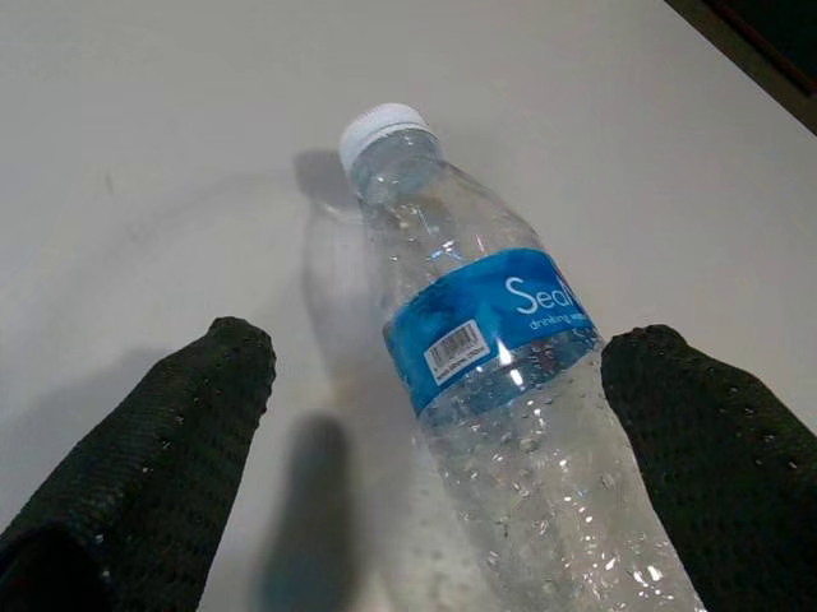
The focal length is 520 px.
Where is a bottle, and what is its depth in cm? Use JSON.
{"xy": [494, 343], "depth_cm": 11.8}
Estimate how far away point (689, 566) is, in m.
0.072
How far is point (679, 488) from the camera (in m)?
0.075
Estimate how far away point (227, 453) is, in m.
0.074
